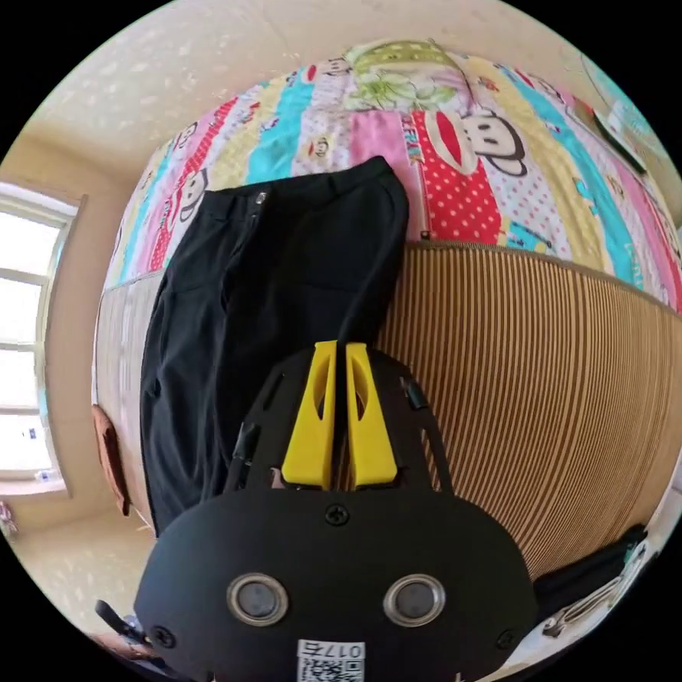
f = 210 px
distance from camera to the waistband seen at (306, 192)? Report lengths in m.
0.245 m.
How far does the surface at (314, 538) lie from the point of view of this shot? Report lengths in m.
0.037 m.
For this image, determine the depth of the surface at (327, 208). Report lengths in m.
0.242 m.
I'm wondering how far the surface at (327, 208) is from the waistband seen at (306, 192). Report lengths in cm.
4.2 cm.
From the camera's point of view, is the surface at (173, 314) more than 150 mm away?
Yes.
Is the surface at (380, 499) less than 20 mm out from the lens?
No.
